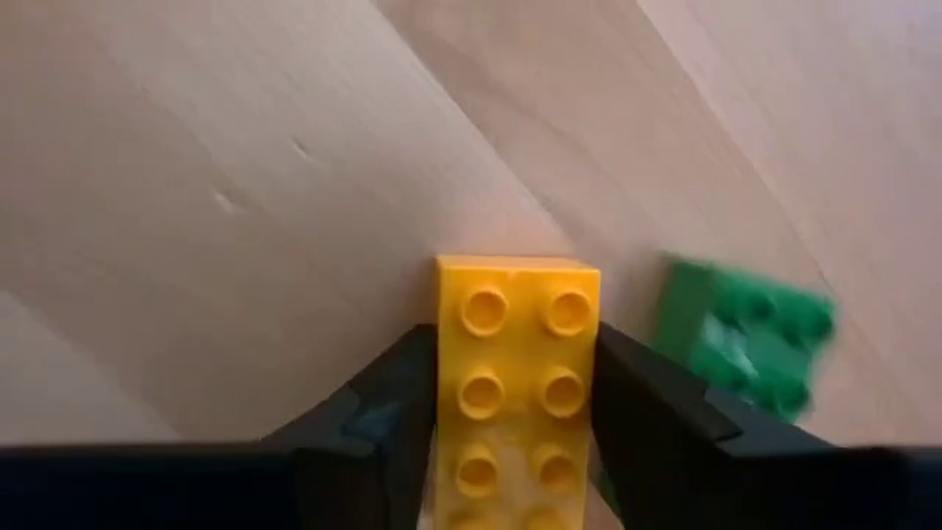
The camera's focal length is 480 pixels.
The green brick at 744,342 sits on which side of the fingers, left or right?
right

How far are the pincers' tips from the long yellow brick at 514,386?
1.7 centimeters

